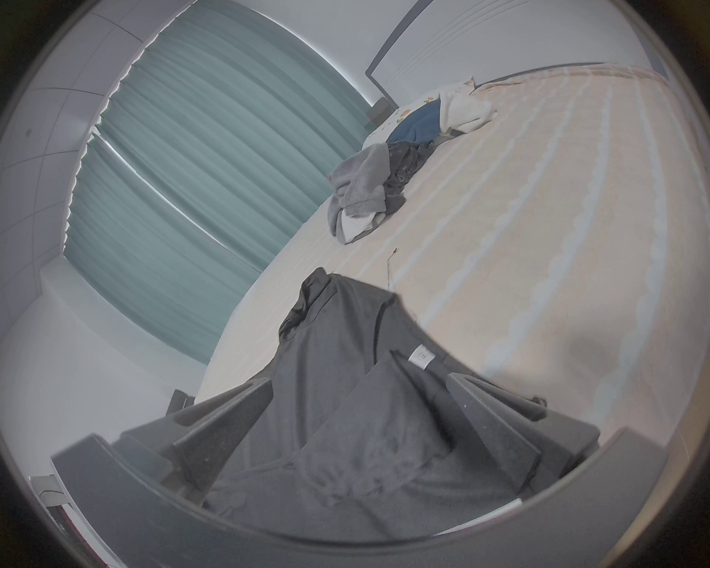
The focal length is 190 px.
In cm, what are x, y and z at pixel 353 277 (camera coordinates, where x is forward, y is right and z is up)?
(32.8, -0.2, 1.1)

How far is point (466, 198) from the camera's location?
23.4 centimetres

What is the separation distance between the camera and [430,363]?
149 millimetres

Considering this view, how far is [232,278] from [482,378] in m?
1.94

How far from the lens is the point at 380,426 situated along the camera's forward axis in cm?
14.2

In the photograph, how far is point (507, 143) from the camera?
8.82 inches

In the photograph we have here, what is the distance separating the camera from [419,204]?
1.026ft

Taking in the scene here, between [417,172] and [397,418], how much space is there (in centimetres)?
48.1

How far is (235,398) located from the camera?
65 millimetres

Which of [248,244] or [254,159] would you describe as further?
[248,244]

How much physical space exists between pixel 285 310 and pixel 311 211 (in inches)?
48.70

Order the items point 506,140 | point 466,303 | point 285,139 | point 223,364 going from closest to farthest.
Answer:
point 466,303 < point 506,140 < point 223,364 < point 285,139

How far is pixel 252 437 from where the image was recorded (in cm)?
24.8

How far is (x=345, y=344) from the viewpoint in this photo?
0.767ft

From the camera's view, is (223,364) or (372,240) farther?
(223,364)

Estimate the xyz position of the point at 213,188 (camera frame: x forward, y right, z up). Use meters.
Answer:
(1.204, -1.118, 0.757)

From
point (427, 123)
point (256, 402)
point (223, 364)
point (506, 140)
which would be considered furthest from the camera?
point (223, 364)

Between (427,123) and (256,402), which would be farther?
(427,123)

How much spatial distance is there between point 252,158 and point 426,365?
1.69 metres

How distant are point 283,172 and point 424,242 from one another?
1.49 meters

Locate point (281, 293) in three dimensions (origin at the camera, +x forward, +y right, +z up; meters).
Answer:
(0.618, -0.245, -0.031)

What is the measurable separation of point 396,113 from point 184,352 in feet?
10.55

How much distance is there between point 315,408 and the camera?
0.21m
